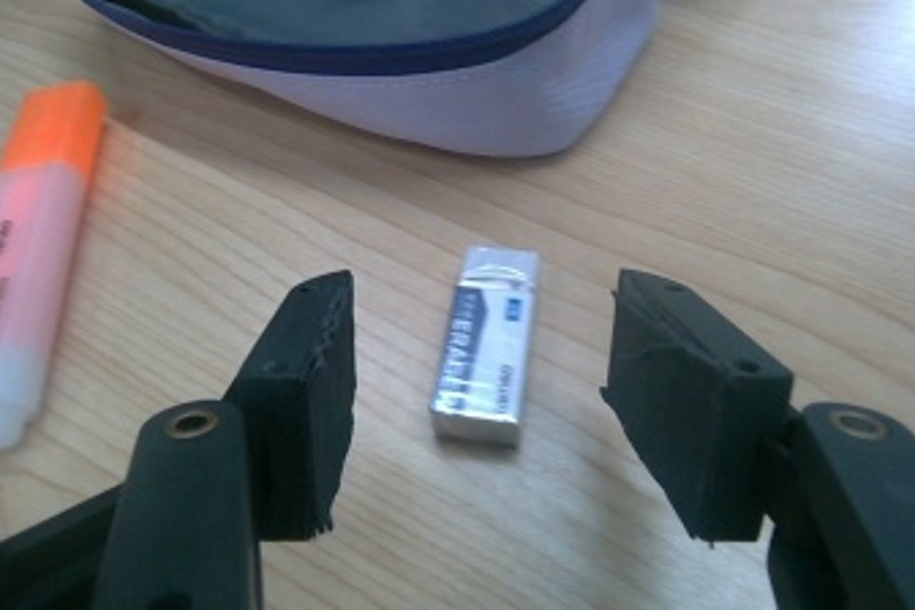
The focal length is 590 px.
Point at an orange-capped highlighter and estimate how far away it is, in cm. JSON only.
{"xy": [4, 270], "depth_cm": 14.5}
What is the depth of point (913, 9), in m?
0.19
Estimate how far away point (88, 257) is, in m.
0.17
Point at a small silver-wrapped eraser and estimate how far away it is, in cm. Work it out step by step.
Position in the image: (486, 341)
Endpoints: (445, 339), (526, 349)
Span in the image = √((526 - 445)² + (349 - 339)²) = 82 px
Real span ≈ 1.7 cm
Distance from the camera = focal length · real span / span in the image = 590 · 1.7 / 82 = 12.2 cm
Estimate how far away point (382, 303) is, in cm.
14.5
